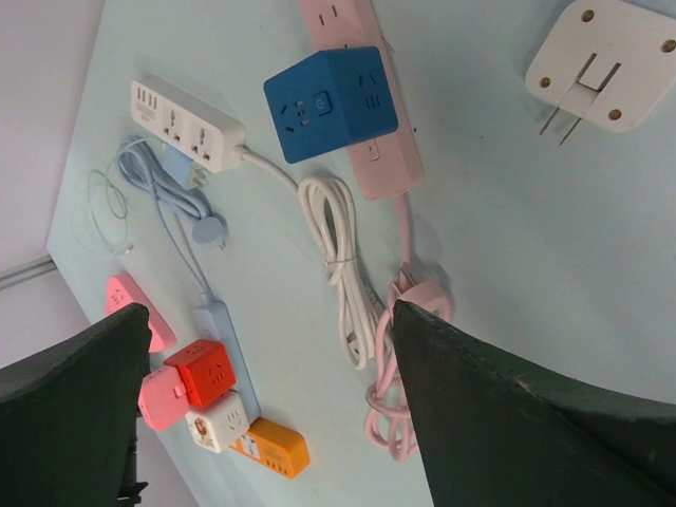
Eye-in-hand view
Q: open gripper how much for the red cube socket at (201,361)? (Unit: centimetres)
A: 6 cm
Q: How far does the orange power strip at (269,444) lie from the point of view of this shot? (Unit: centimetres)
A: 58 cm
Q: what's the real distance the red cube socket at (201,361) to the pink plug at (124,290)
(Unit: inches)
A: 10 in
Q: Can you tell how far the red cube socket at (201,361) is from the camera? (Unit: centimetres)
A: 55 cm
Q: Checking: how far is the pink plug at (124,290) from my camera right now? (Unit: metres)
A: 0.74 m
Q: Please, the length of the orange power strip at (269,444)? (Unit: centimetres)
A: 9 cm
